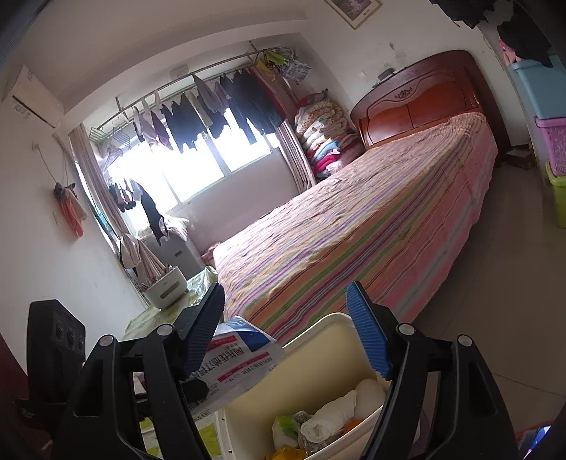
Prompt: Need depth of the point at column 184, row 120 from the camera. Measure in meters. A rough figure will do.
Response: 2.08m.

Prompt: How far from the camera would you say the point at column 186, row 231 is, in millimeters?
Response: 2296mm, roughly.

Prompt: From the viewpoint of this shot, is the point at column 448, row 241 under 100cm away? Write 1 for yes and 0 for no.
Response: 1

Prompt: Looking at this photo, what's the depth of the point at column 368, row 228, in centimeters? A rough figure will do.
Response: About 52cm from the camera.

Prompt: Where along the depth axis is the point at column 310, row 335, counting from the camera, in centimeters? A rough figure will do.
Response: The point at column 310, row 335 sits about 27cm away.

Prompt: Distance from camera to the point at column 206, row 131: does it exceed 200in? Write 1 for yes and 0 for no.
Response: 0

